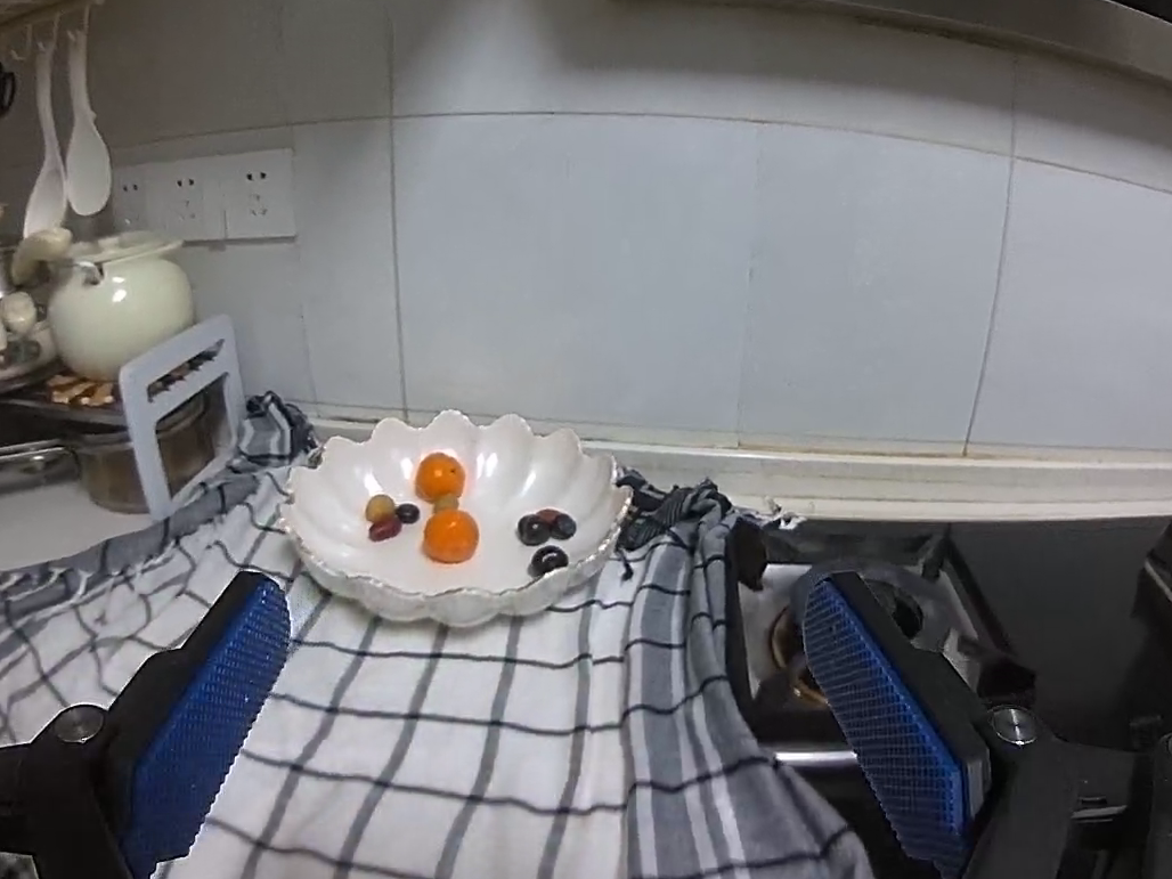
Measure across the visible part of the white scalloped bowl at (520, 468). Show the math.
True span ≈ 27.0 cm
Edge pixels: (283, 506), (616, 531)
Span in the image = √((616 − 283)² + (531 − 506)²) = 334 px
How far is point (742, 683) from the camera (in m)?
0.371
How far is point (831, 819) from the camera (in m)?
0.291
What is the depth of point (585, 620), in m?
0.489
